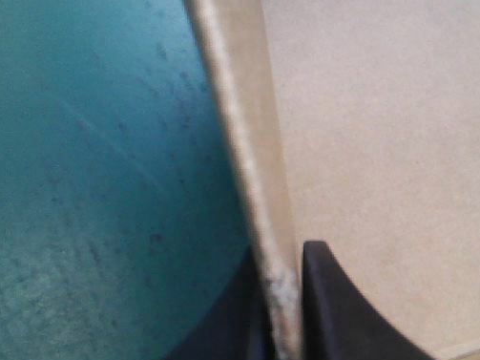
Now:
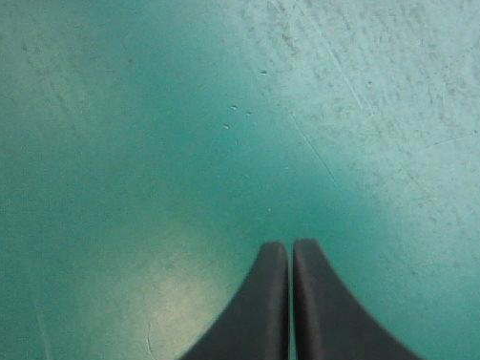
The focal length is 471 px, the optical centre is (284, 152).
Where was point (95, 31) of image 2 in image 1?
out of view
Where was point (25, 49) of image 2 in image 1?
out of view
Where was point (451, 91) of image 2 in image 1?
out of view
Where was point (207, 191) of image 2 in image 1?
out of view
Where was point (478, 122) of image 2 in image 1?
out of view
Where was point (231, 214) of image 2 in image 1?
out of view
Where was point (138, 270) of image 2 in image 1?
out of view
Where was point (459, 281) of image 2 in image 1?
out of view
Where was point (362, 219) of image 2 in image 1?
out of view
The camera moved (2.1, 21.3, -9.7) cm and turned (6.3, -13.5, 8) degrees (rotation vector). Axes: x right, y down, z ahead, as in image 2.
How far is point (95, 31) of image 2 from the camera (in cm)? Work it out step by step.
Match in image 1: out of view, so can't triangulate
Depth ≈ 32.4 cm
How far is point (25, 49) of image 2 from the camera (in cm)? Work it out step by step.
Match in image 1: out of view, so can't triangulate
Depth ≈ 33.0 cm
